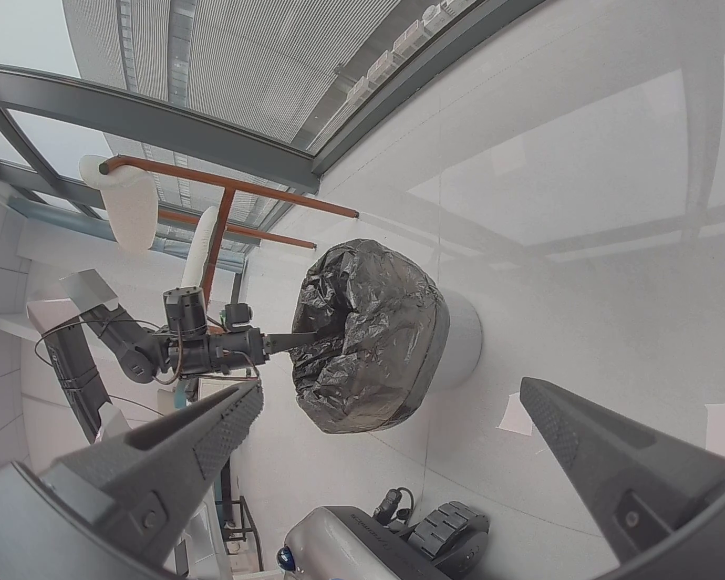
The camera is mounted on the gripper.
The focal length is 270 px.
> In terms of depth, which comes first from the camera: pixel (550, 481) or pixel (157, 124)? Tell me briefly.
Pixel (550, 481) is closest.
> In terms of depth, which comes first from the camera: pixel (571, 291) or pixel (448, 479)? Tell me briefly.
Pixel (571, 291) is closest.
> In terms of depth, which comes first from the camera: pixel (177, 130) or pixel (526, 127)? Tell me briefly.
Pixel (526, 127) is closest.
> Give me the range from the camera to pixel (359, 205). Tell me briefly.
Its depth is about 32.2 in.
